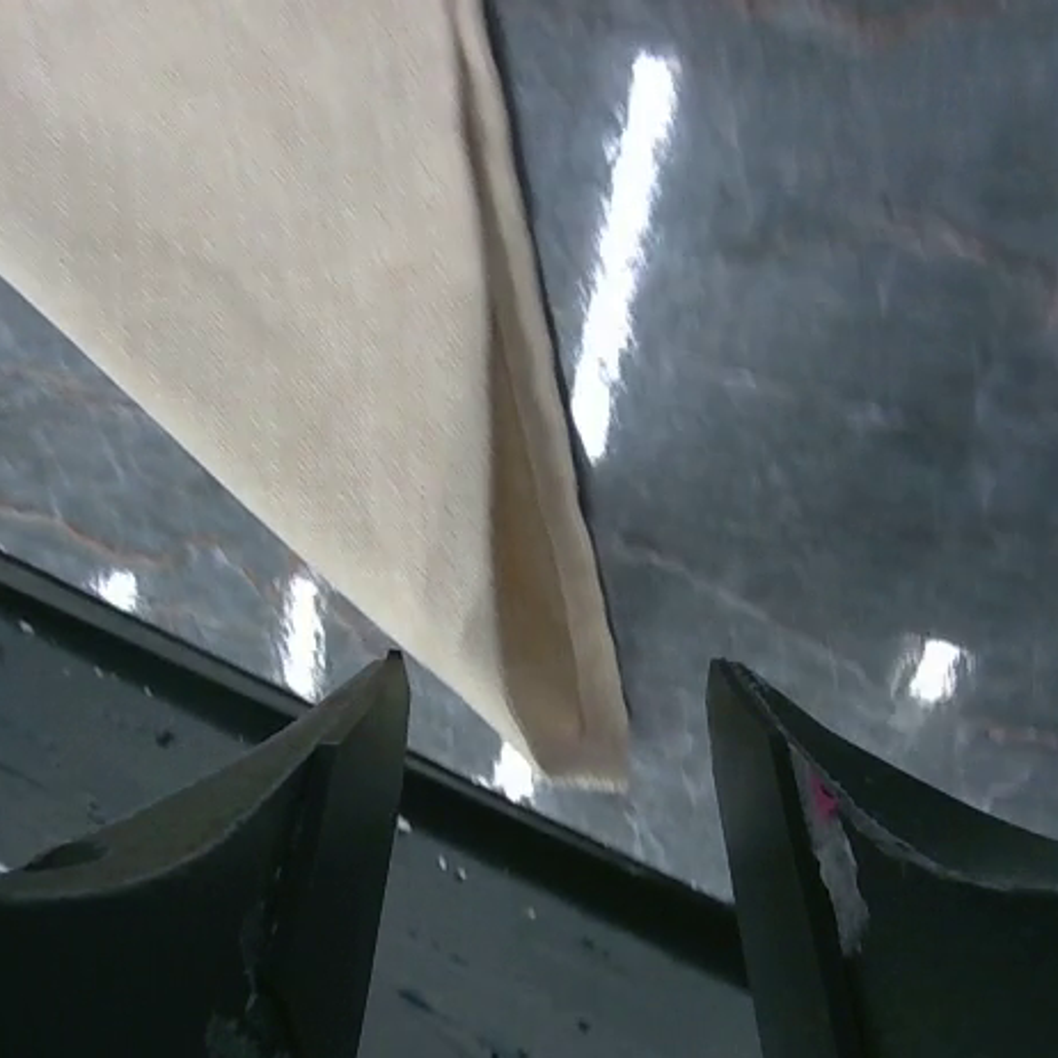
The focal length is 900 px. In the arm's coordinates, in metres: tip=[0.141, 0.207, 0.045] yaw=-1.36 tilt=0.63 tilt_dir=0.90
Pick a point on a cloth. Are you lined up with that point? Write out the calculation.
Cloth: pixel (255, 200)
Going straight down, the gripper lands at: (629, 597)
Gap right in the image: about -0.077 m
Gap up in the image: about 0.074 m
Image right, in the arm's axes = (cos(yaw), sin(yaw)) = (cos(-1.36), sin(-1.36)) = (0.209, -0.978)
Image up, in the arm's axes = (-sin(yaw), cos(yaw)) = (0.978, 0.209)
Move = gap right * image right + gap up * image up = -0.077 * (0.209, -0.978) + 0.074 * (0.978, 0.209) = (0.056, 0.091) m
Target = tip + move = (0.141, 0.207) + (0.056, 0.091) = (0.197, 0.298) m
Length of the move = sqrt(0.056^2 + 0.091^2) = 0.107 m
Lined up (within 0.02 m)? 0.107 >= 0.02, so no
